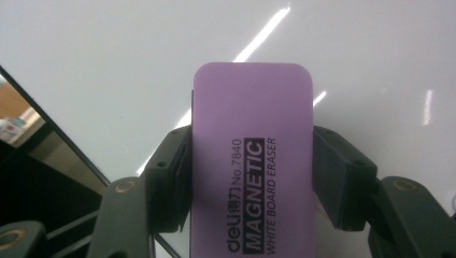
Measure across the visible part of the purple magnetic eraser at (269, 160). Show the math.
Actual size: about 4.8 cm
Edges: (194, 160), (311, 160)
Size in pixels = 311 - 194 = 117 px
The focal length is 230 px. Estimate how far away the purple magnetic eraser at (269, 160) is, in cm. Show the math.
Distance = focal length * actual size / size in pixels = 230 * 4.8 / 117 = 9.4 cm
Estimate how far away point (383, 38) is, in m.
0.125
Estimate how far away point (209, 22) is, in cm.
13.0
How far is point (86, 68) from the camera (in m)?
0.131
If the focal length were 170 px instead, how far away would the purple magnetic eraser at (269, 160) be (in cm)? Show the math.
Distance = focal length * actual size / size in pixels = 170 * 4.8 / 117 = 7.0 cm
